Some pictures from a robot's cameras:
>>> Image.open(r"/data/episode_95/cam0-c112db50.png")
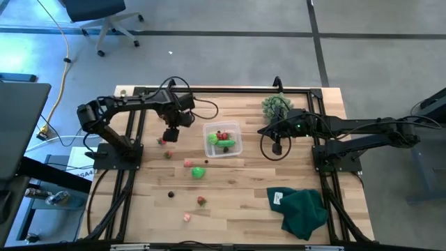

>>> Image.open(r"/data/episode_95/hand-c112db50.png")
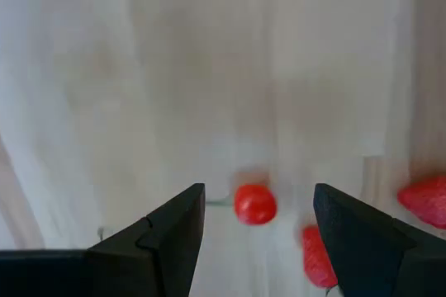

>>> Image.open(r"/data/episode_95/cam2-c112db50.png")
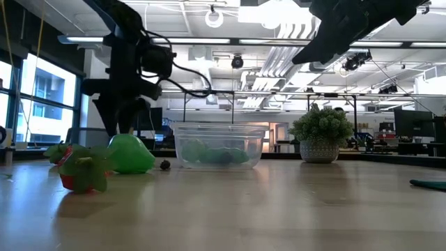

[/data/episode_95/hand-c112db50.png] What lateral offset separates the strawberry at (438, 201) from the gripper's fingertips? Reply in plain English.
The off-center distance of the strawberry at (438, 201) from the gripper centerline is 10.4 centimeters to the right.
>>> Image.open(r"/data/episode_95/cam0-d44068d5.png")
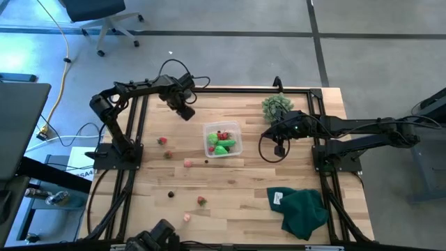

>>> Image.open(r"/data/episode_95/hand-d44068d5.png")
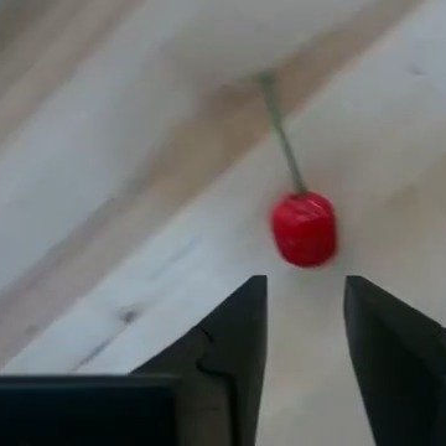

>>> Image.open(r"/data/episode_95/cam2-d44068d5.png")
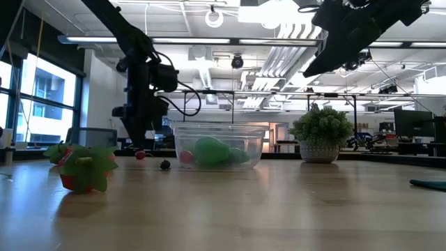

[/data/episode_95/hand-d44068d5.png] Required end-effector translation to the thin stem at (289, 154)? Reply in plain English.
The gripper-frame move from the fingertips to the thin stem at (289, 154) is 0.6 centimeters to the left, 3.2 centimeters up and 4.2 centimeters forward.
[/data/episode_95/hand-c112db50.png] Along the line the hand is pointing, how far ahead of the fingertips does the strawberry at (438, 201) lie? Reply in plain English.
Projected onto the approach axis, the distance from the fingertips to the strawberry at (438, 201) comes to 3.7 centimeters.
